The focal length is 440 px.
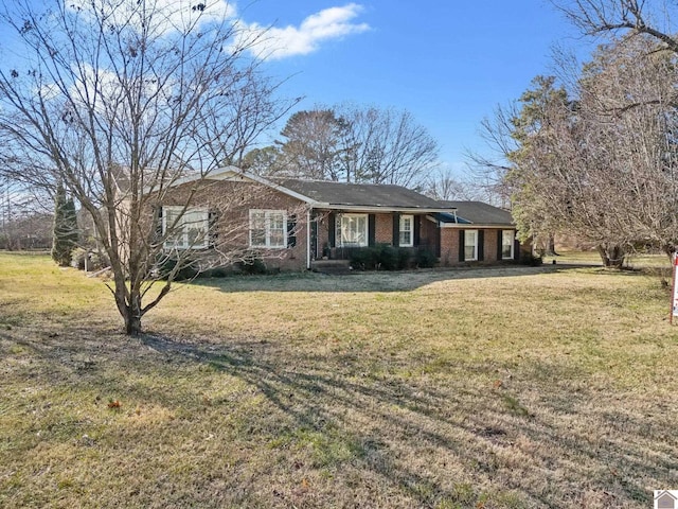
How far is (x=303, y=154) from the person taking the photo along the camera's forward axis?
3328 centimetres

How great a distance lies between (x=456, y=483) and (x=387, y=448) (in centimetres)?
58

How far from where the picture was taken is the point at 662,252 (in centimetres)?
957

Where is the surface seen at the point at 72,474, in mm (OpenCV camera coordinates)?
(-1671, 1379, 2756)

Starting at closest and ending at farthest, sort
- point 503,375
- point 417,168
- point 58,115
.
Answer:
point 503,375, point 58,115, point 417,168

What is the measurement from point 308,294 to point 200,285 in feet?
12.3

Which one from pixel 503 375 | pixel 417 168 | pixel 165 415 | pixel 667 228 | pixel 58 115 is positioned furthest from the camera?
pixel 417 168

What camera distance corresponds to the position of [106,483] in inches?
106

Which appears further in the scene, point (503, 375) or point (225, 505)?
point (503, 375)

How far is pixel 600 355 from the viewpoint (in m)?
5.70

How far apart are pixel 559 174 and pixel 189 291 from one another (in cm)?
934

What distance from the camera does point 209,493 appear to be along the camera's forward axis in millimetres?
2598

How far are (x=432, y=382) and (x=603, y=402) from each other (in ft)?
5.17

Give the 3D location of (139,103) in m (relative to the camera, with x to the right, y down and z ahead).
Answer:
(-2.65, -2.00, 5.83)

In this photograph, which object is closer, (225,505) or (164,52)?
(225,505)

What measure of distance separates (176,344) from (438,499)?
4.55m

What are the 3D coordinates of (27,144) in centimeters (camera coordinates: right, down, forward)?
(-409, -144, 577)

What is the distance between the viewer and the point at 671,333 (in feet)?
23.0

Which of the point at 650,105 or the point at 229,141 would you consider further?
the point at 650,105

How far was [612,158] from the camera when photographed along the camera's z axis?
830cm

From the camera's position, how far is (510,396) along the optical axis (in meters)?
4.27

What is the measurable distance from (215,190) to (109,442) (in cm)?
549

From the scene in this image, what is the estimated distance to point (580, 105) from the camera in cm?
1008
